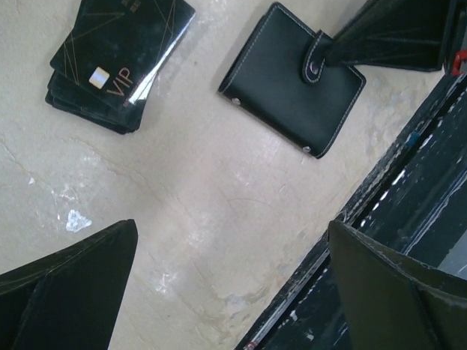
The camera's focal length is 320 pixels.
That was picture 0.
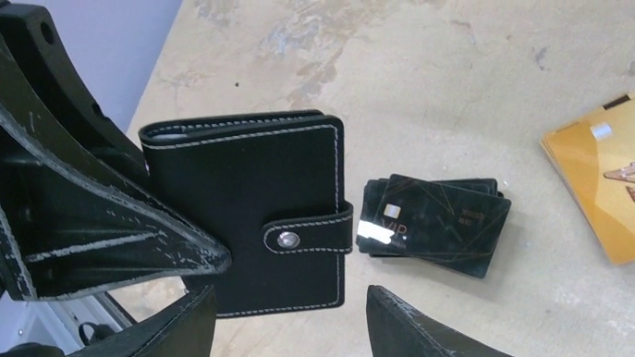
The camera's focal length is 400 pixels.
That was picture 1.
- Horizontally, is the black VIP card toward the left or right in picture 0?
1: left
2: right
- 1
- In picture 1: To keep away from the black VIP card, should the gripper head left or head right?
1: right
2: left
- 2
